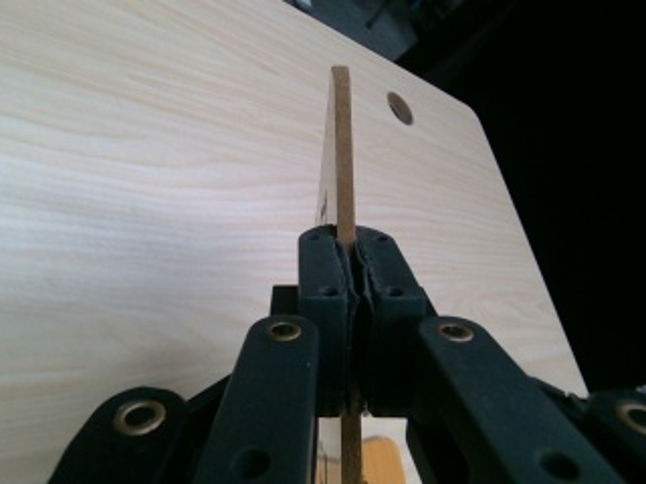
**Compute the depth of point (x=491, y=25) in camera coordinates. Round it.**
61 in.

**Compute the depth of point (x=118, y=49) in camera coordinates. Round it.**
12 in.

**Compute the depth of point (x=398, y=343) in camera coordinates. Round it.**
3 in.

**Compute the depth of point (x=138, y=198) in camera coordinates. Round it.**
10 in.

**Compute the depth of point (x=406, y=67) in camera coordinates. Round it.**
69 in.

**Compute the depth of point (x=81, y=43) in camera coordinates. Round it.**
11 in.

